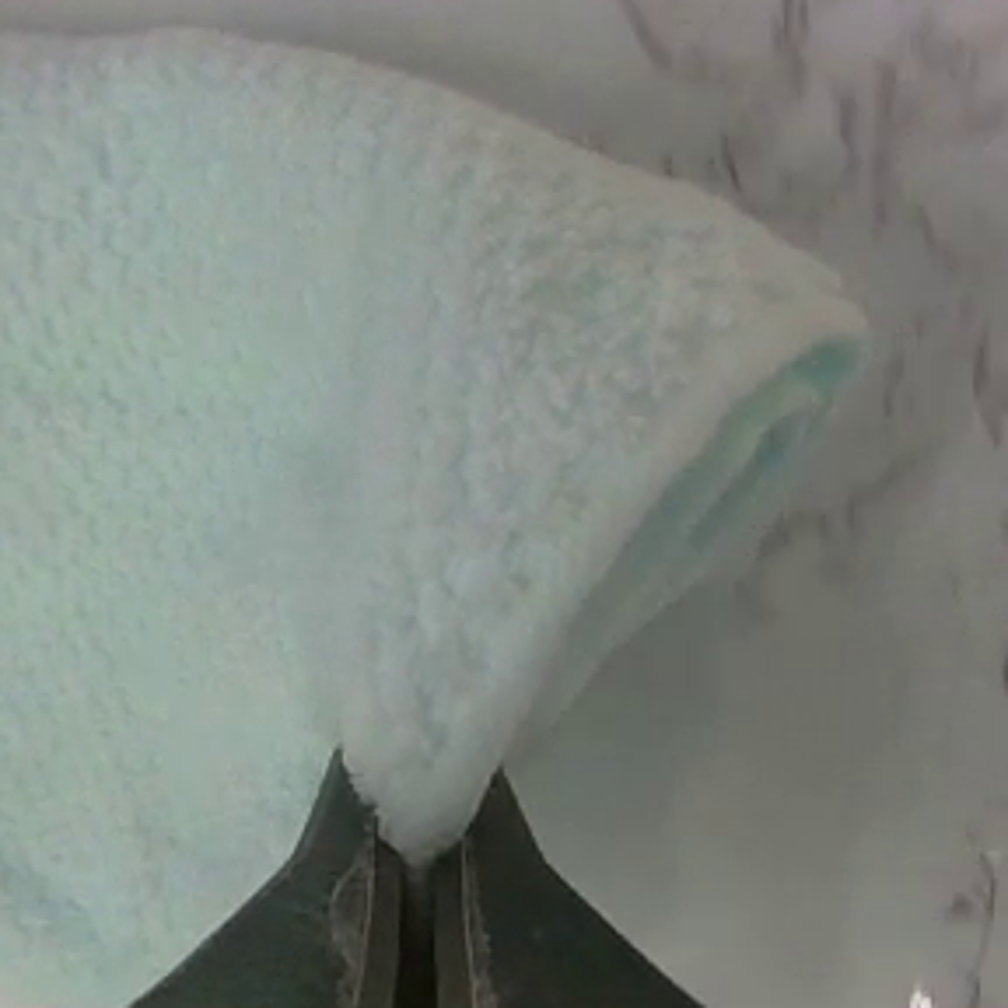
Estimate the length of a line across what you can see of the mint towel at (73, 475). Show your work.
Physical span ≈ 13.3 cm
Endpoints: (34, 1002), (107, 39)
Span in the image = √((107 - 34)² + (1002 - 39)²) = 966 px
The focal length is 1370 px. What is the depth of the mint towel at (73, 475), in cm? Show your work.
Distance = focal length × physical span / span in the image = 1370 × 13.3 / 966 = 18.9 cm
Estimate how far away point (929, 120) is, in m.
0.15
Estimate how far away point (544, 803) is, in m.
0.18
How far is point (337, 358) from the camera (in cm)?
15.4
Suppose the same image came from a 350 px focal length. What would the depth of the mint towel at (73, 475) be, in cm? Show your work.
Distance = focal length × physical span / span in the image = 350 × 13.3 / 966 = 4.8 cm
